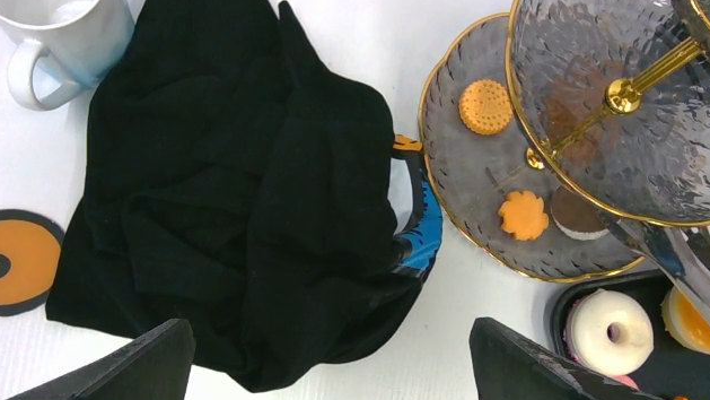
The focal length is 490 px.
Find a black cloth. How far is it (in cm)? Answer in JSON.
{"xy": [231, 229], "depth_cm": 34.2}
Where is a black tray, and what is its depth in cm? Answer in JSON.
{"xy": [693, 374], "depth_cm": 42.4}
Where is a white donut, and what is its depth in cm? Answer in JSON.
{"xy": [610, 340], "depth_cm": 39.2}
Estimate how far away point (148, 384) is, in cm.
11.3
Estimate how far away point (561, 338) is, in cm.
39.8
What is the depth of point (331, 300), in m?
0.327
